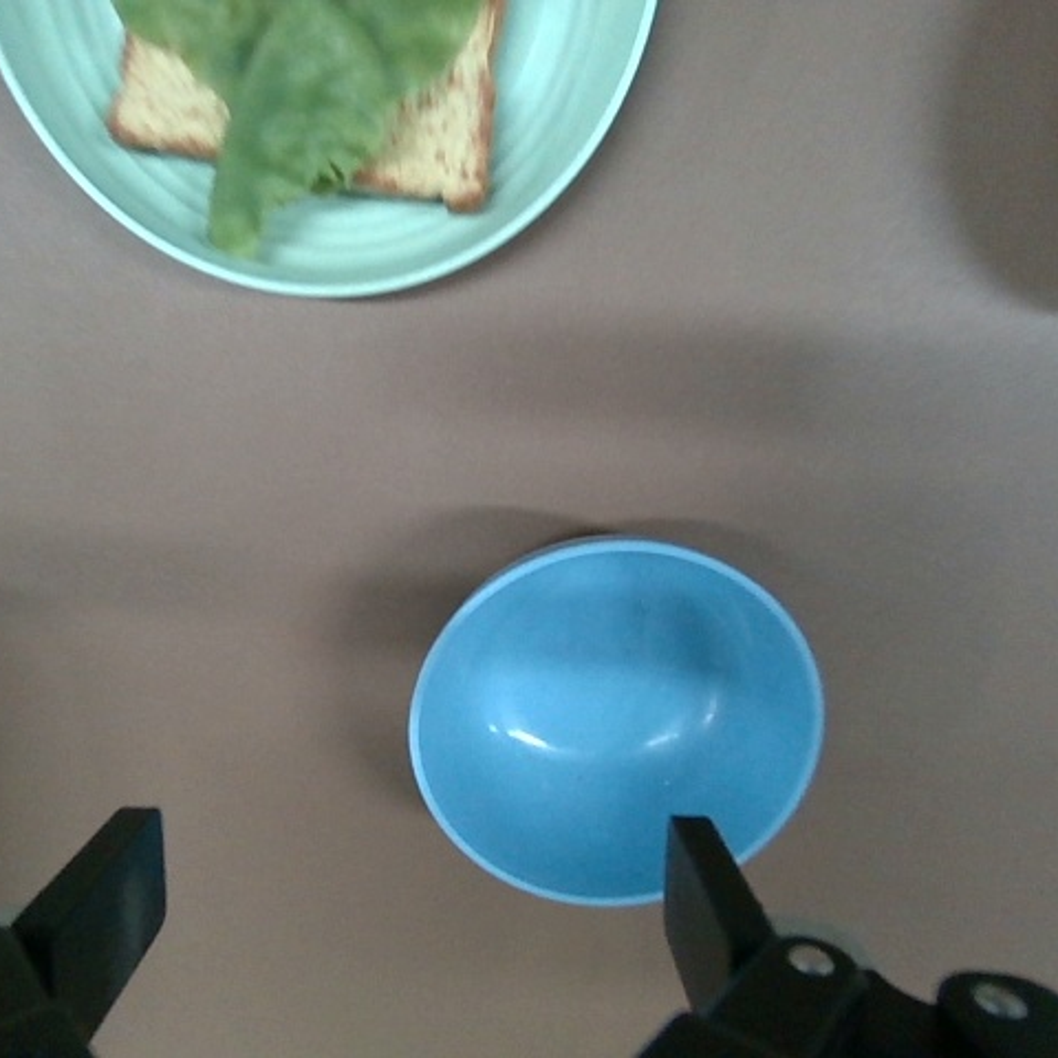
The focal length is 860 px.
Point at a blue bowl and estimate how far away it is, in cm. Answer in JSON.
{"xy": [618, 688], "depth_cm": 33.0}
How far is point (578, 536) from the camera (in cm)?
31.8
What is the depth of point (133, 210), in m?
0.26
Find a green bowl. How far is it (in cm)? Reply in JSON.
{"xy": [567, 54], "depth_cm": 26.2}
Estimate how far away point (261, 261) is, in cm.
27.4
